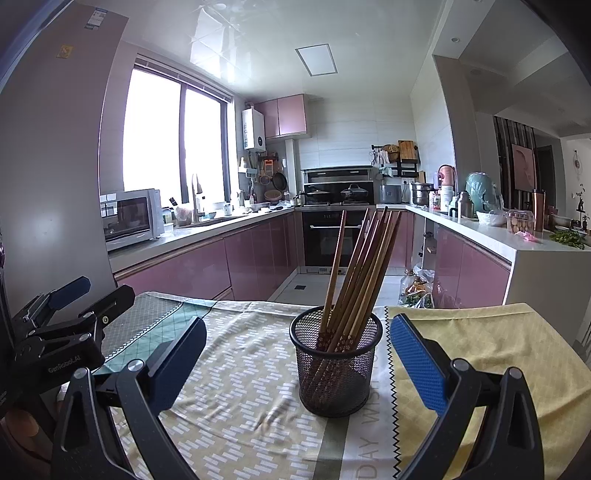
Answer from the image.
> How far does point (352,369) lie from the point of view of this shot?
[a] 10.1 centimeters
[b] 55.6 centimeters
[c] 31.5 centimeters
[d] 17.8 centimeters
d
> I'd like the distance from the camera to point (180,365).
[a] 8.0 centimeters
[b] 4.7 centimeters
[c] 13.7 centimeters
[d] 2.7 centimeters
a
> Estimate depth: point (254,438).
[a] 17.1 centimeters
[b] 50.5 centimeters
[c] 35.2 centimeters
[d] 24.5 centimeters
a
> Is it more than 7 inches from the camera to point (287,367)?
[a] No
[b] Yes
b
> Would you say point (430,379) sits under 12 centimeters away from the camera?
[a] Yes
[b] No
a
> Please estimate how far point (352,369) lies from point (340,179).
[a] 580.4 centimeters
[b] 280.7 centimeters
b
